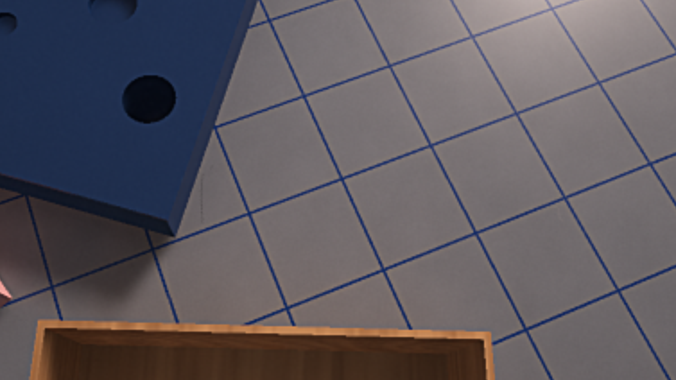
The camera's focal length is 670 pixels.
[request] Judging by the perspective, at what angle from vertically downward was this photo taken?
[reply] approximately 20°
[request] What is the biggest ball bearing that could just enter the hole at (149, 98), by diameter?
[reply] approximately 23 millimeters
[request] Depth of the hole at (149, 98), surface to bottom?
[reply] approximately 22 millimeters
